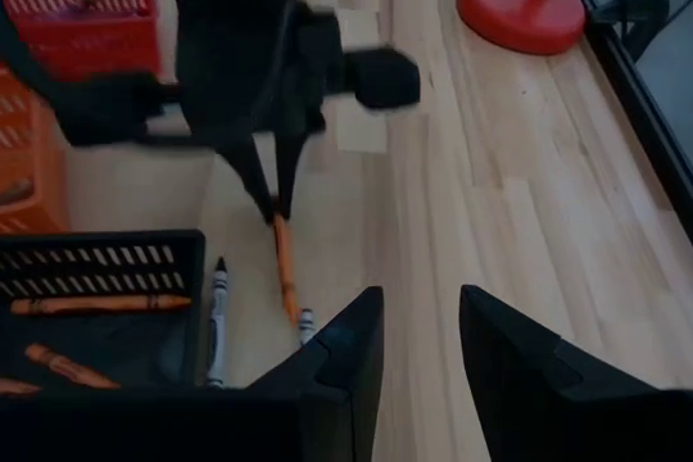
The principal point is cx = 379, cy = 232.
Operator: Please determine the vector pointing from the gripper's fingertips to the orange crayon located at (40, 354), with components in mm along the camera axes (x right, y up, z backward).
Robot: (-193, -46, -110)
